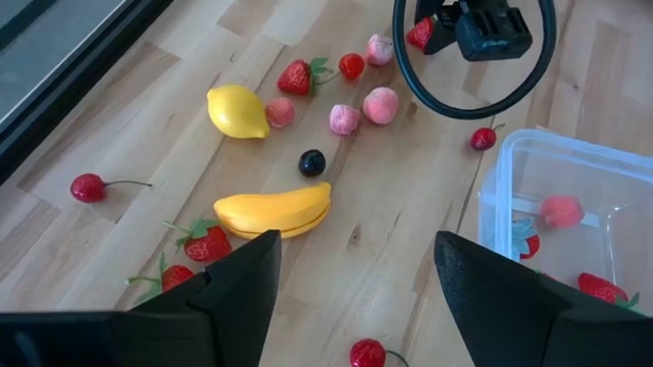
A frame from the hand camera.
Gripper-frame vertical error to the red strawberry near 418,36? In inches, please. 3.4 up
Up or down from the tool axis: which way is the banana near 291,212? down
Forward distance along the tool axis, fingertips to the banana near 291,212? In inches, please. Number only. 5.4
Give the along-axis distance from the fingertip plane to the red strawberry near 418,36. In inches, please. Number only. 11.3
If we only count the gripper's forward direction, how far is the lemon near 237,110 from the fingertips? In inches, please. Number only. 7.1
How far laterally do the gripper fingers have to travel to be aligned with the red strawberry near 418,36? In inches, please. 3.3 right
